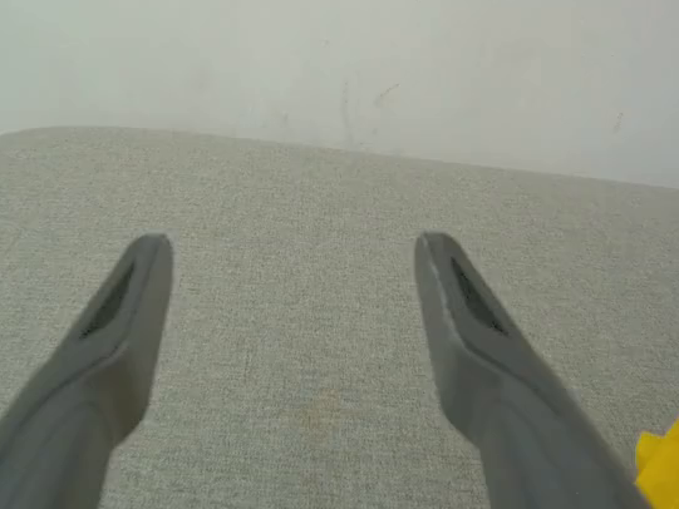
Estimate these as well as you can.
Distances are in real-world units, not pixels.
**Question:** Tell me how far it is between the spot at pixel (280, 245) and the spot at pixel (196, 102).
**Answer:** around 31.5 centimeters

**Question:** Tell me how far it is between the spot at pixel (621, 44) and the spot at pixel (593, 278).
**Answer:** around 32.5 centimeters

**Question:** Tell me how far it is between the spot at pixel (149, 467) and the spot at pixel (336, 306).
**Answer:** around 10.9 centimeters

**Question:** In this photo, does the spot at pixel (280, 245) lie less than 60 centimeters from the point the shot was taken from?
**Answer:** yes

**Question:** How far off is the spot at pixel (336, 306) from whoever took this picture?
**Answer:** around 29.9 centimeters

